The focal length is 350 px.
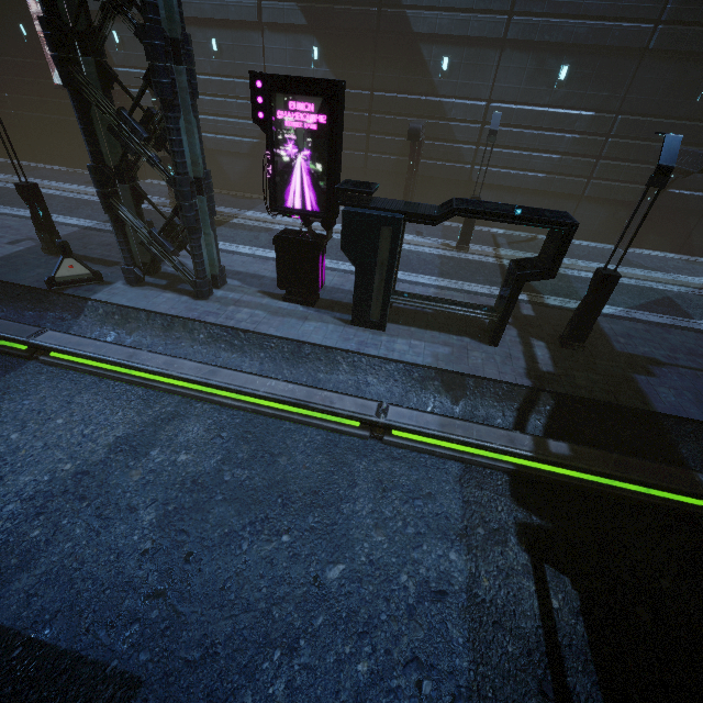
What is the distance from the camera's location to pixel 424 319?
1166 cm

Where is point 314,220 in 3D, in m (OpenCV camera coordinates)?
(-1.06, -3.79, 10.14)

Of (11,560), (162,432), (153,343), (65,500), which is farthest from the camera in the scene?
(153,343)

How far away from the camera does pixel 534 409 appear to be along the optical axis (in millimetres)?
9305

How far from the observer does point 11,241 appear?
14.1 metres

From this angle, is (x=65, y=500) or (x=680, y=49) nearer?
(x=65, y=500)

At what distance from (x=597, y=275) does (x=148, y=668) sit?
12605mm

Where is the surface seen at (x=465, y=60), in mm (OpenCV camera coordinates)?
(5503, -14064, 17016)

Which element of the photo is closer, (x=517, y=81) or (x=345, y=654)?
(x=345, y=654)

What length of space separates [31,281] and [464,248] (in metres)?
17.2

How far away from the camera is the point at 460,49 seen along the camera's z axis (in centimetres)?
1683

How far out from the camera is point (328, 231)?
1027cm

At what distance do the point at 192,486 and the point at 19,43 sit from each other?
30.3 m

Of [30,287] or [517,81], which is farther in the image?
[517,81]

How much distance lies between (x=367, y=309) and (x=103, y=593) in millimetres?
8434

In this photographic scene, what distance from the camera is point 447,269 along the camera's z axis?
1521cm

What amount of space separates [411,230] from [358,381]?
12443 mm

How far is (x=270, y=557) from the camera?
21.1ft

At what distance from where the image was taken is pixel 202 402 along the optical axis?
9383 mm

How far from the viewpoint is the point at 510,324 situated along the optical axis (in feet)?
38.7

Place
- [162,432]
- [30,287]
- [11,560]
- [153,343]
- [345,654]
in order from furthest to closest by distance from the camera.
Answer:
[30,287]
[153,343]
[162,432]
[11,560]
[345,654]

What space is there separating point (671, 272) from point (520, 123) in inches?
410

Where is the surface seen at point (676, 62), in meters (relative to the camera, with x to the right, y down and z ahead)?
(14.28, -12.73, 15.46)
